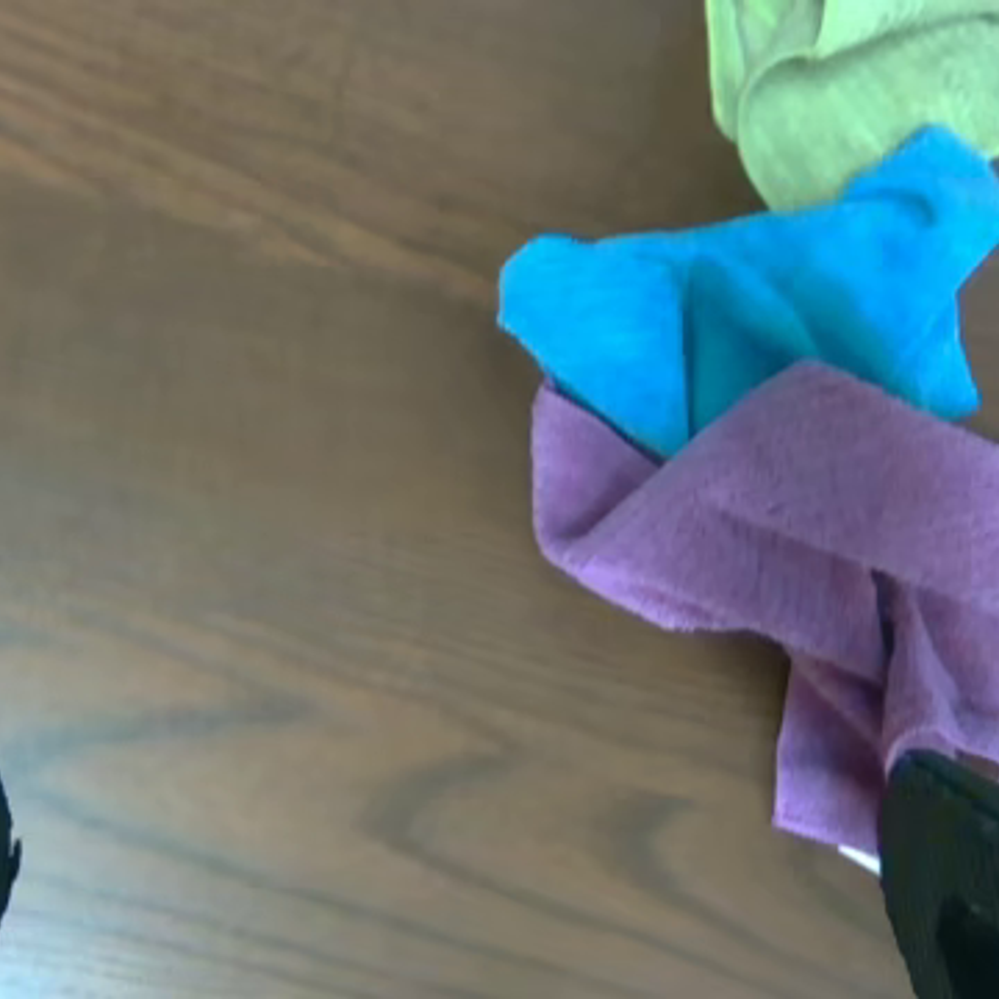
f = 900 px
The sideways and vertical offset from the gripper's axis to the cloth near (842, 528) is 15.4 cm to the right and 8.1 cm down.
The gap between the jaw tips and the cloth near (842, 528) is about 28.9 cm.
